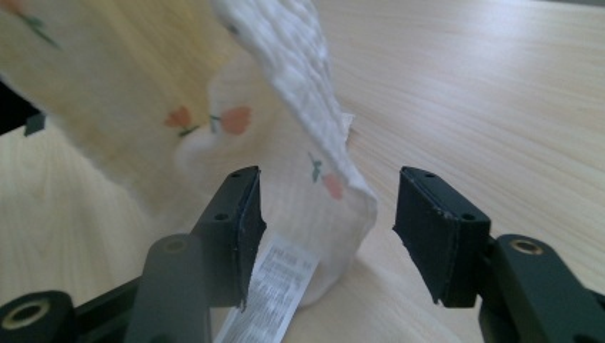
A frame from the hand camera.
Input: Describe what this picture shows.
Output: A pale cloth with a small orange-pink flower print and a white printed tag hangs near two dark gripper fingers, above a light wood-grain surface.
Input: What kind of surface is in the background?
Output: Light wood-grain surface
Input: Please verify whether the lens is less than 0.3 m from the label at pixel (276, 285).
Output: Yes
Input: Give me the range from the camera to the point at (403, 70). A rough figure will do.
Output: Around 0.30 m
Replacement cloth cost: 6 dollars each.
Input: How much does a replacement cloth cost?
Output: 6 dollars
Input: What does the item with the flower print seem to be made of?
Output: Thin woven fabric
Input: distance from camera to the point at (562, 109)? A rough figure will do.
Output: Around 0.22 m
